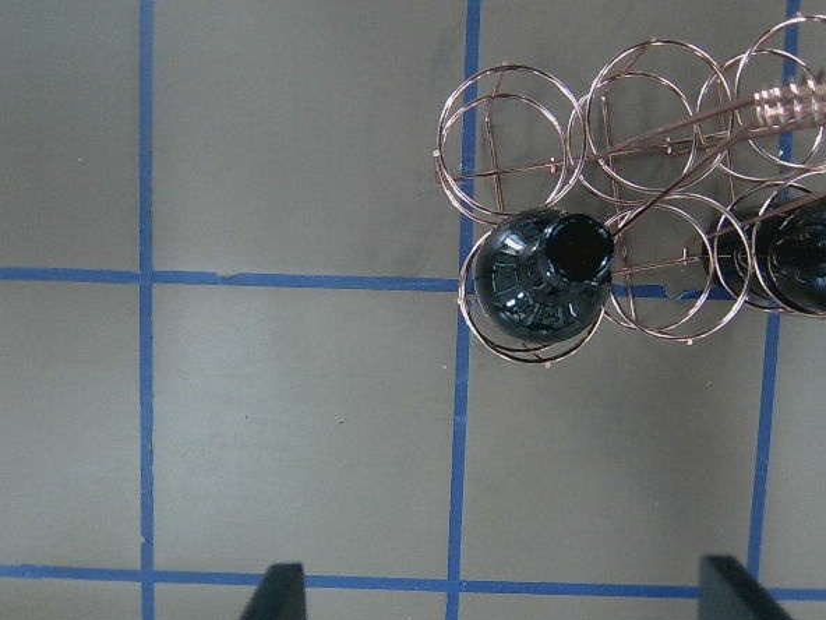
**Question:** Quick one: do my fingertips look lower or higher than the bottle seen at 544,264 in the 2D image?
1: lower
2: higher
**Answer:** 1: lower

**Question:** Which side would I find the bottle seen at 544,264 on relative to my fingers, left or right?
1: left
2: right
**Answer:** 2: right

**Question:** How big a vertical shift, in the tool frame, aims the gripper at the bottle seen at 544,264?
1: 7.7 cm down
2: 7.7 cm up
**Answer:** 2: 7.7 cm up

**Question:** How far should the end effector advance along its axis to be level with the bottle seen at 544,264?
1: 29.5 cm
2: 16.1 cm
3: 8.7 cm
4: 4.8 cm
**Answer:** 3: 8.7 cm

